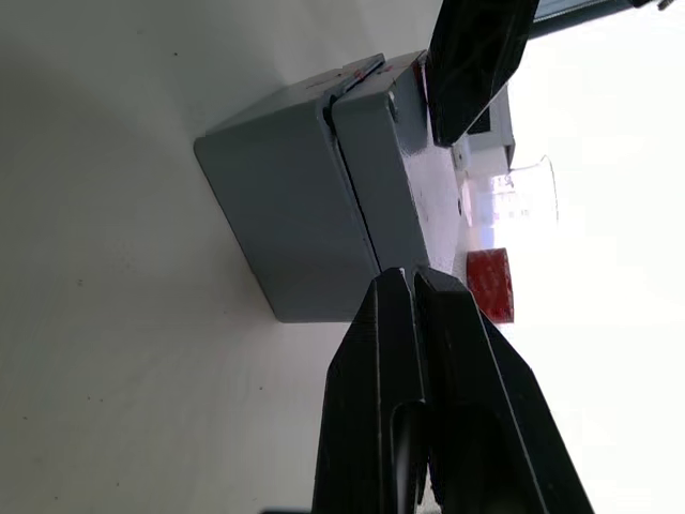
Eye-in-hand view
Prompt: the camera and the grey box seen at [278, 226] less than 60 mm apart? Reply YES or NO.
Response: NO

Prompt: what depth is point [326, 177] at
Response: 111 mm

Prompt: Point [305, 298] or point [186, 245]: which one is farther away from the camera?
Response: Point [305, 298]

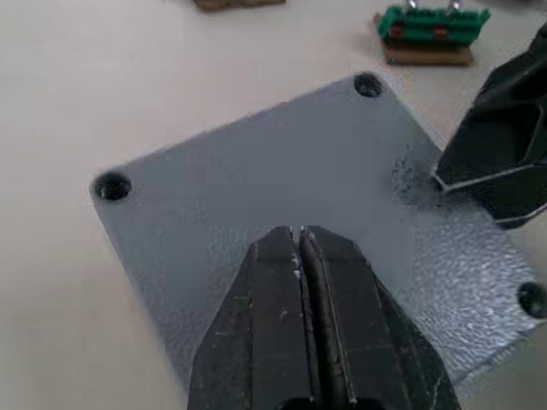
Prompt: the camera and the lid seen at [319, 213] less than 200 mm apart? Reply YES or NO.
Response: YES

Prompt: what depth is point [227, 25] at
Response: 228 mm

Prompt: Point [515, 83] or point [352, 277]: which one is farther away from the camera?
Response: Point [515, 83]

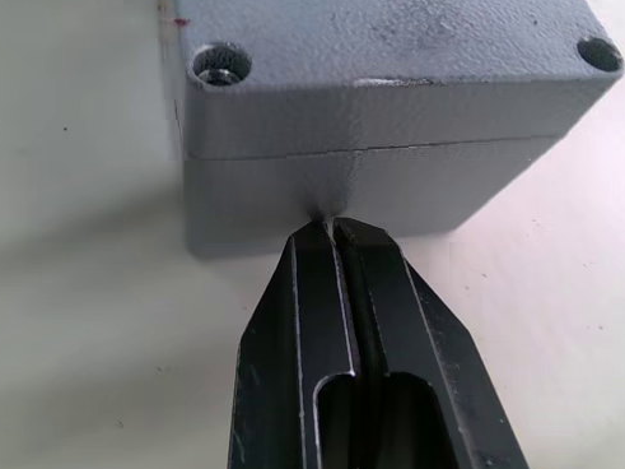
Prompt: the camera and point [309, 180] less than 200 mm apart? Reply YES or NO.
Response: YES

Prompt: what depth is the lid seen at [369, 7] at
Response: 73 mm

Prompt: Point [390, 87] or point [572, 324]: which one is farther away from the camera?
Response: Point [572, 324]

